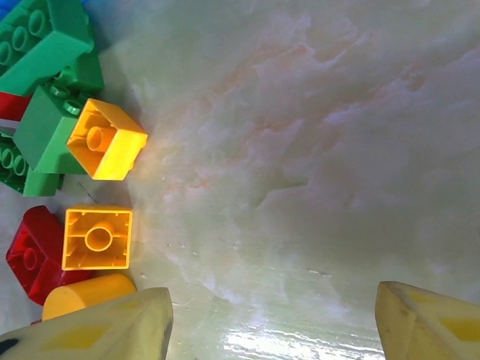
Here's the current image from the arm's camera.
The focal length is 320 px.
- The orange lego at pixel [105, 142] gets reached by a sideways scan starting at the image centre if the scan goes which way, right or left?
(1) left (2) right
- (1) left
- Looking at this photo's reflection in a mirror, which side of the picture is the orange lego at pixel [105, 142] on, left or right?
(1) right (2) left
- (1) right
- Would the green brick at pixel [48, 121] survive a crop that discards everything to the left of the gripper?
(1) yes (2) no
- (2) no
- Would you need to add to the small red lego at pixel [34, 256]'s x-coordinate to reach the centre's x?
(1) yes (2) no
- (1) yes
